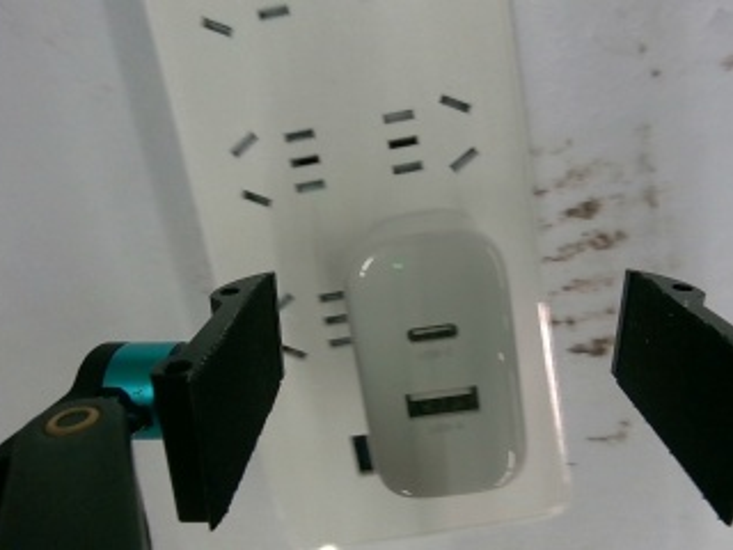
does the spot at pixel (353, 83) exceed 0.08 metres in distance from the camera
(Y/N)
Y
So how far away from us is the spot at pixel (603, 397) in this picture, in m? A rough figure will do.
0.16 metres
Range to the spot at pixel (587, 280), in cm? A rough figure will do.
15 centimetres
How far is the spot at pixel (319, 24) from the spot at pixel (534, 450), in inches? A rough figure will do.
5 inches
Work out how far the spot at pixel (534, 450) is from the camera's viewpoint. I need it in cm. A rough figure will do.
14 centimetres
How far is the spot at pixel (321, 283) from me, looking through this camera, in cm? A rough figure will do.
13 centimetres
